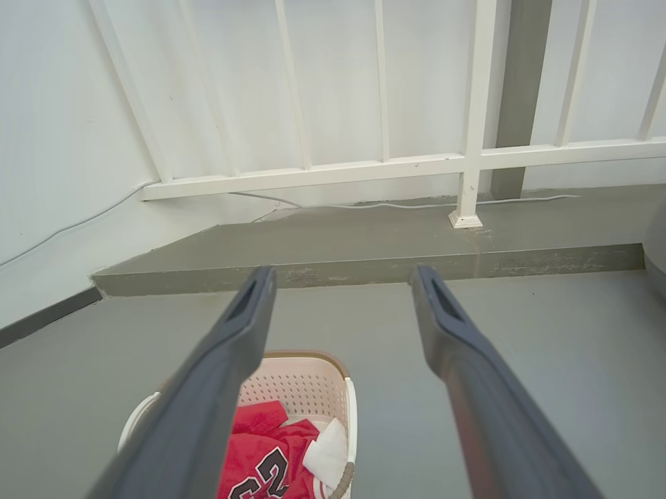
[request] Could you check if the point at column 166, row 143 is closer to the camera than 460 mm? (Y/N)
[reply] N
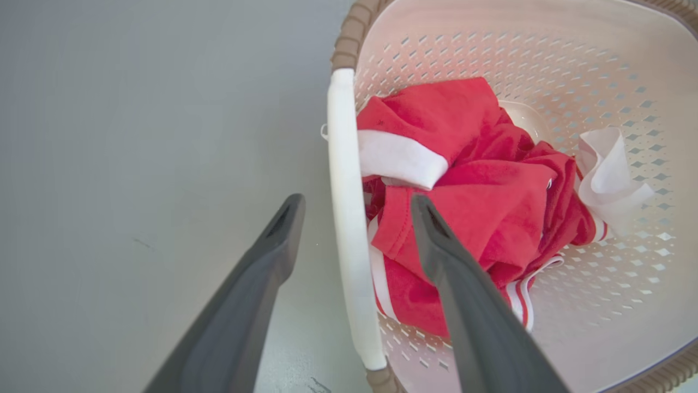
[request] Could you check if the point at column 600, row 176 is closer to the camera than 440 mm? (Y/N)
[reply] Y
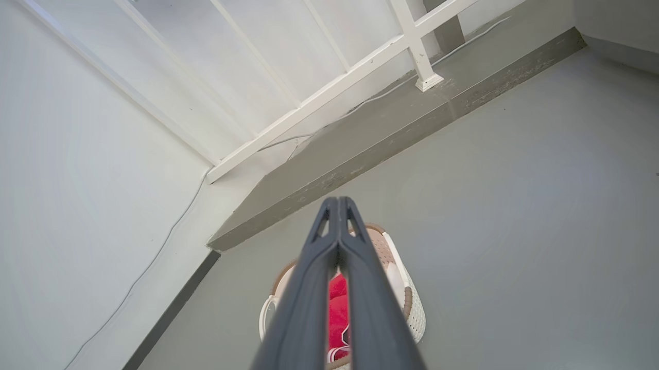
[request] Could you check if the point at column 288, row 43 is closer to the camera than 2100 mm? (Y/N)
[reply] Y
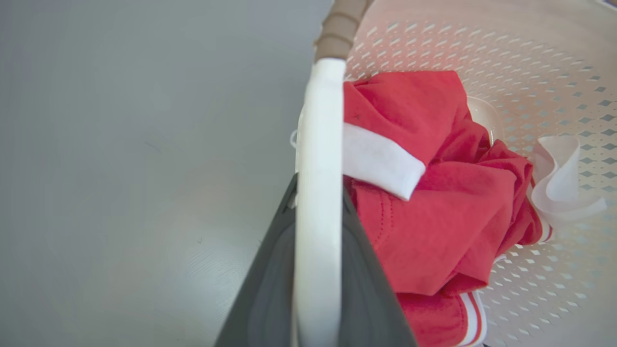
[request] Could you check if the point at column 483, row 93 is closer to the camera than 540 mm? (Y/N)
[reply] Y
